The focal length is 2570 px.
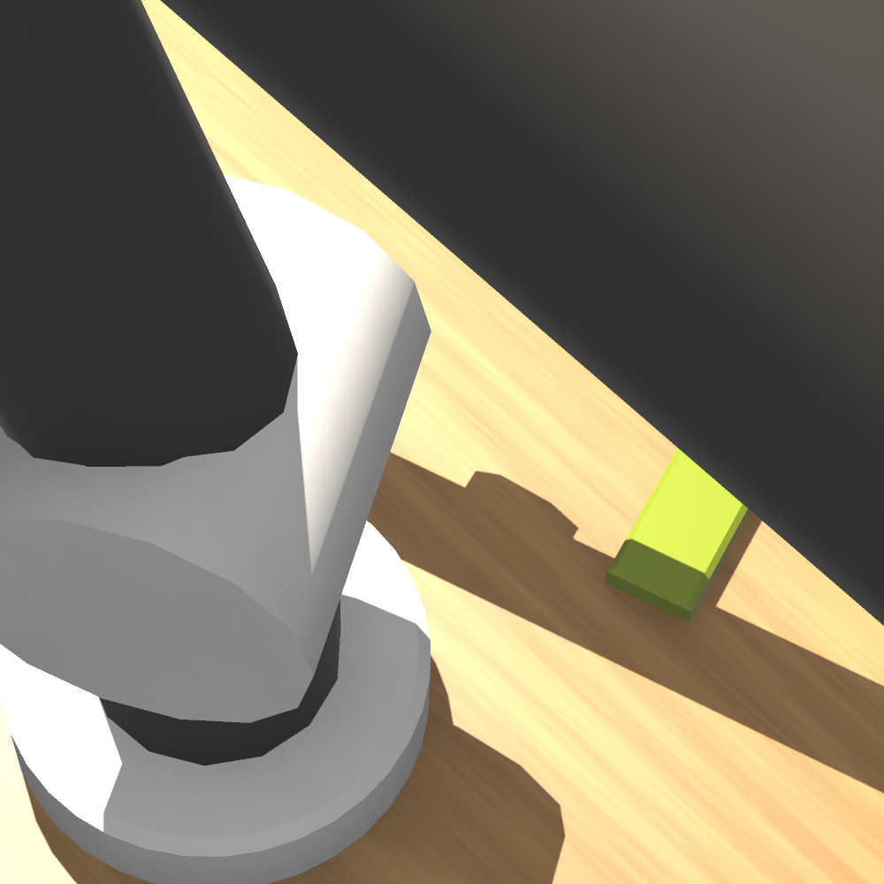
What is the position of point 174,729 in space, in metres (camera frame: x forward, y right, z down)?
(0.742, -0.077, 0.083)

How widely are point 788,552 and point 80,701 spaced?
237 mm

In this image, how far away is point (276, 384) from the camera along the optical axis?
2.074ft

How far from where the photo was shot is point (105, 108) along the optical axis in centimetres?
54.1

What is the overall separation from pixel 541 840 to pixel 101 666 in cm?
17.5

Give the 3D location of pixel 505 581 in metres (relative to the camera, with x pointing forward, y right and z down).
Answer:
(0.833, 0.020, 0.045)

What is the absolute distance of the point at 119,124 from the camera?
547 mm

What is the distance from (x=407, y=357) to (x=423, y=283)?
211mm

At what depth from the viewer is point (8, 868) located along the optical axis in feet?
2.55

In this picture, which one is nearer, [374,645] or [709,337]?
[709,337]

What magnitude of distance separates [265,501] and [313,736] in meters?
0.16

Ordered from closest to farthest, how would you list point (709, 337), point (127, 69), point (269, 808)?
1. point (709, 337)
2. point (127, 69)
3. point (269, 808)

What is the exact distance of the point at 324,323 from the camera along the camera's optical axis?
0.65 m

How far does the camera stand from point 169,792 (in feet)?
2.47

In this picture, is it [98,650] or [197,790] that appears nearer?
[98,650]

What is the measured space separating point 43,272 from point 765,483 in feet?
0.86

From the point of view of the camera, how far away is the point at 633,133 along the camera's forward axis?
0.32m

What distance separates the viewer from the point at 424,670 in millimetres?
779

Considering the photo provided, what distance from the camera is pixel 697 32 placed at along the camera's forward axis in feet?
1.03

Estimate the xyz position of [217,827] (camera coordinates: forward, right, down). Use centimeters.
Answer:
(74.9, -6.6, 11.2)

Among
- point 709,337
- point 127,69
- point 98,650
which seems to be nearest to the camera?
point 709,337

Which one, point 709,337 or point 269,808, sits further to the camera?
point 269,808

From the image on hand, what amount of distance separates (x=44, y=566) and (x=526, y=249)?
0.33 meters
